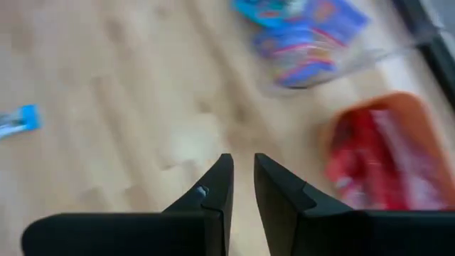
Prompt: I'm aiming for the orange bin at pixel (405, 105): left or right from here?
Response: Right.

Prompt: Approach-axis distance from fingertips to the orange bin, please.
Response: Approx. 0.136 m.

